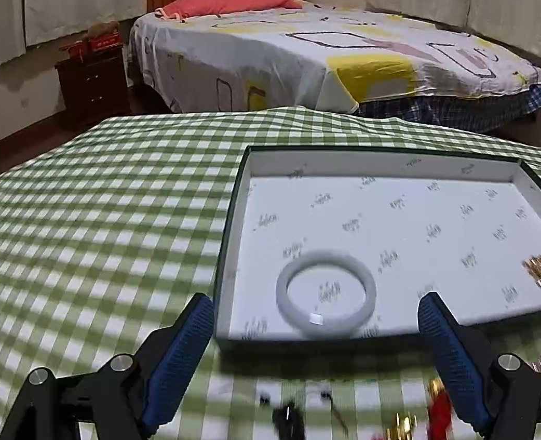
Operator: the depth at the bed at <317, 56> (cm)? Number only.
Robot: 50.9
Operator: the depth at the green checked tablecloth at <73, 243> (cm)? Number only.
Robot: 26.9
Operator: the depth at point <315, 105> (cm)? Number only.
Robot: 52.4
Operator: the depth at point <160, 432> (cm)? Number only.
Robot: 14.8
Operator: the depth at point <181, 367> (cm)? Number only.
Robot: 8.6
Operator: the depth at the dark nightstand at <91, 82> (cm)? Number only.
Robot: 166.3
